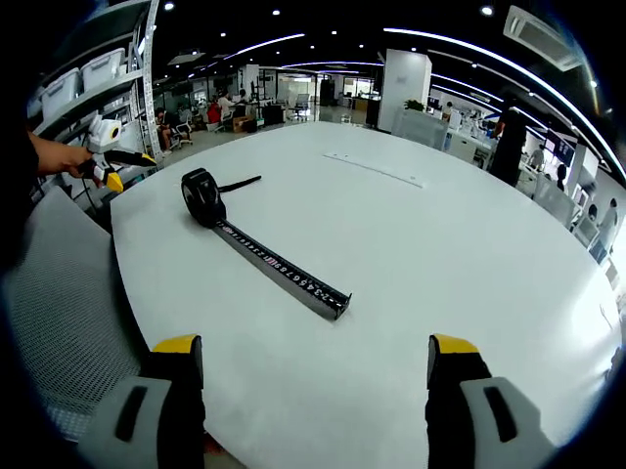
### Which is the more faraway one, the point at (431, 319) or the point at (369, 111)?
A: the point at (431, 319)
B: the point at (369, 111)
B

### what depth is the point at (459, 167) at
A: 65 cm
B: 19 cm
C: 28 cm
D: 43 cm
A

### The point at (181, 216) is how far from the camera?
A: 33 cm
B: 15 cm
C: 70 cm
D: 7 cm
A

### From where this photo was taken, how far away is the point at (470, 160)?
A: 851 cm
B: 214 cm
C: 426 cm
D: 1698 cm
B

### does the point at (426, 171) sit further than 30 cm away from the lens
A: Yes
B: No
A

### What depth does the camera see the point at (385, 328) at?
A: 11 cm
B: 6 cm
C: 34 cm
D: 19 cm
D

